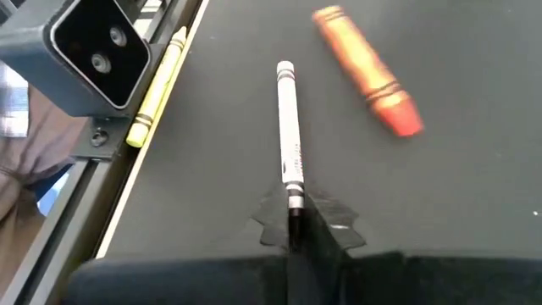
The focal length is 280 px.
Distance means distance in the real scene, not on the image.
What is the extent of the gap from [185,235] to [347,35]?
0.431ft

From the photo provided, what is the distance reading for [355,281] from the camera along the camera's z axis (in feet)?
0.19

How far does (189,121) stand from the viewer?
143 millimetres

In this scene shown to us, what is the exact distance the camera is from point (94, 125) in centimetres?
13.9

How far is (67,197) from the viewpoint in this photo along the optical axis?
0.12 meters

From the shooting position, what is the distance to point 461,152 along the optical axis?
0.12 m

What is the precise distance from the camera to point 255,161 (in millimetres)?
127

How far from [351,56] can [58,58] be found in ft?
0.42

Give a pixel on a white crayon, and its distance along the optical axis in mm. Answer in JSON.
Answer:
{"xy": [288, 133], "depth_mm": 121}

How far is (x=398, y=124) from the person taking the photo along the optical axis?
0.13 metres

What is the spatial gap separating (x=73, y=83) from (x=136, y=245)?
0.07 m

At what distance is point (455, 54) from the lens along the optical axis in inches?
5.65

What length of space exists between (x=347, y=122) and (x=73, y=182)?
0.428 feet

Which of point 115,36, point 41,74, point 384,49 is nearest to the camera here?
point 41,74

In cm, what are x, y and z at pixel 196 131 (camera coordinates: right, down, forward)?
(-3.7, -1.0, 13.9)

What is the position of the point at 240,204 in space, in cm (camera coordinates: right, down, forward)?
(-1.3, 2.2, 11.8)

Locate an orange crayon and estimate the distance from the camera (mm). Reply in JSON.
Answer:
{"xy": [366, 69], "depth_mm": 140}

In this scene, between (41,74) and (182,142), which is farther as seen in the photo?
(182,142)

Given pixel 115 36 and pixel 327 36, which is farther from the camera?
pixel 327 36
